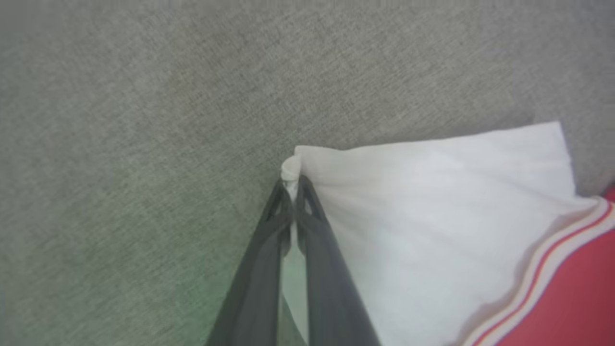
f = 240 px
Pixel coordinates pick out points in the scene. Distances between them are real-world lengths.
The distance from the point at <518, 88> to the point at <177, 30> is 14.7 centimetres.
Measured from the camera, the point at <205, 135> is 9.1 centimetres away.
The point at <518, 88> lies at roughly 10.2 centimetres from the camera.
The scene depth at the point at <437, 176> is 9.9 centimetres.
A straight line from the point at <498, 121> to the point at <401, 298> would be 8.9 centimetres long.
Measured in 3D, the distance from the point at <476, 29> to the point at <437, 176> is 6.6 centimetres.
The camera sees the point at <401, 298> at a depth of 10.2 centimetres.
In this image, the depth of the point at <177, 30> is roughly 9.0 centimetres.
